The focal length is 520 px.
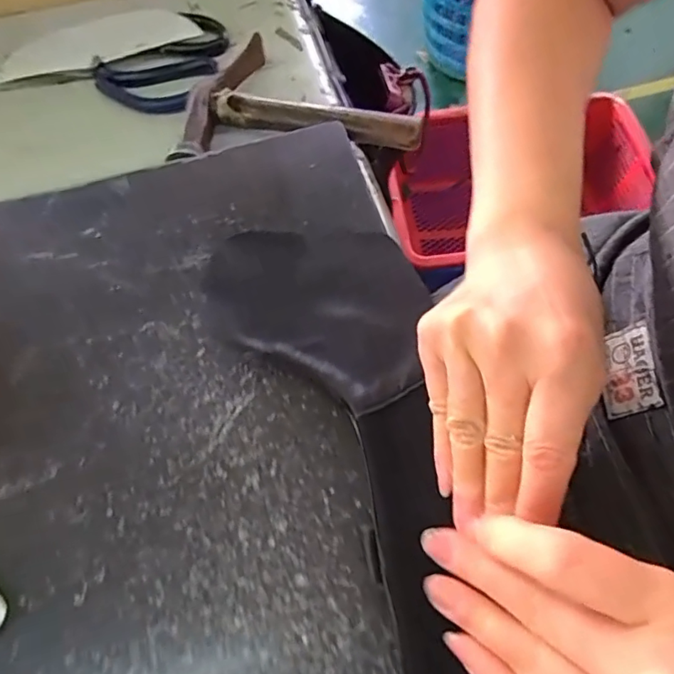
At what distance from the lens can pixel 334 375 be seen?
24.8cm

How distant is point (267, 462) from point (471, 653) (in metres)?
0.11

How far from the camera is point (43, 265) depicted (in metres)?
0.30

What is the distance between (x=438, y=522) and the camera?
8.34 inches

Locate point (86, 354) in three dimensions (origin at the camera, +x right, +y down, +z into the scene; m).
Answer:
(-0.129, 0.009, 0.273)

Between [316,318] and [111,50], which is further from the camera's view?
[111,50]

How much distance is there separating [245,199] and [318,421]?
0.494 feet

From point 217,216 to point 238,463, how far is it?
15.0 centimetres

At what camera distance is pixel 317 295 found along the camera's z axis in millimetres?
270

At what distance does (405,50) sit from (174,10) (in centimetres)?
157.9

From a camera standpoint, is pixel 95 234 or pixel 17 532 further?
pixel 95 234

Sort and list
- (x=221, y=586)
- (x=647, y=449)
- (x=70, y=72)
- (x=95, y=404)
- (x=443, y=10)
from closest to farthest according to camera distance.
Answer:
1. (x=221, y=586)
2. (x=95, y=404)
3. (x=647, y=449)
4. (x=70, y=72)
5. (x=443, y=10)

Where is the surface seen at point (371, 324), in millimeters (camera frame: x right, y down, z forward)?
(17, -6, 261)

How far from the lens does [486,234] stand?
238mm

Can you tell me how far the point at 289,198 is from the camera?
0.32m

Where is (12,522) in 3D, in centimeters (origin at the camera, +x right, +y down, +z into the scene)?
(-14.3, 8.2, 23.5)

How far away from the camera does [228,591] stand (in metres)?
0.21

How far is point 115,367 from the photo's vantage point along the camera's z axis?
0.27m

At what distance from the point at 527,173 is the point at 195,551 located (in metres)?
0.22

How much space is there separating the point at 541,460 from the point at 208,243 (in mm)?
213

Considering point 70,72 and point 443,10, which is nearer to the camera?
point 70,72

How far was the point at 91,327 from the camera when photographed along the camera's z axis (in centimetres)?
28.1

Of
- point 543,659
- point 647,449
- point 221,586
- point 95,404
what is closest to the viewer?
point 543,659
